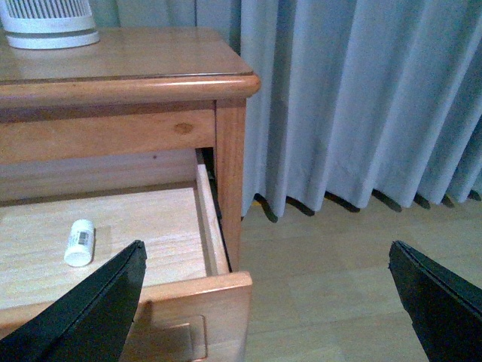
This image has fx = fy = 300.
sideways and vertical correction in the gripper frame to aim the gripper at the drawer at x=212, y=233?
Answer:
Left: 0.038m, down: 0.130m
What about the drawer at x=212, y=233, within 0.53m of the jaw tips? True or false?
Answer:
True
